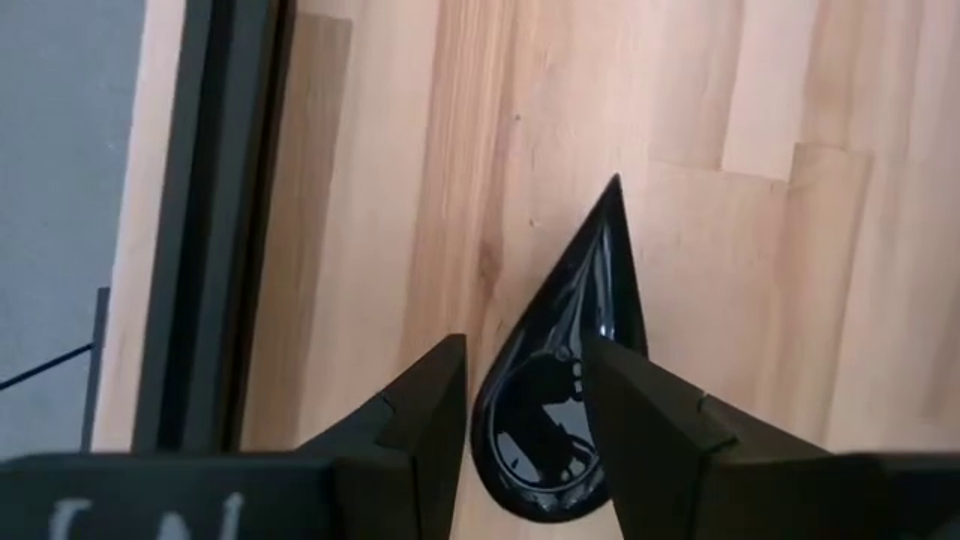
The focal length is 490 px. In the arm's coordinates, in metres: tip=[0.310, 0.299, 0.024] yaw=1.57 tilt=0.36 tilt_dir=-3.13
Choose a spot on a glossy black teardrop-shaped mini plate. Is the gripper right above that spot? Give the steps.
Glossy black teardrop-shaped mini plate: pixel (563, 393)
Going straight down, the gripper lands at: (523, 349)
Error right in the picture ≈ 0.010 m
Error up in the picture ≈ -0.012 m
Picture right, in the arm's axes = (cos(yaw), sin(yaw)) = (cos(1.57), sin(1.57)) = (0.001, 1.000)
Picture up, in the arm's axes = (-sin(yaw), cos(yaw)) = (-1.000, 0.001)
Move = error right · picture right + error up · picture up = 0.010 · (0.001, 1.000) + (-0.012) · (-1.000, 0.001) = (0.012, 0.010) m
New position = tip + move = (0.310, 0.299) + (0.012, 0.010) = (0.322, 0.309) m
Length of the move = √(0.012² + 0.010²) = 0.016 m
Lined up (within 0.02 m)? 0.016 < 0.02, so yes
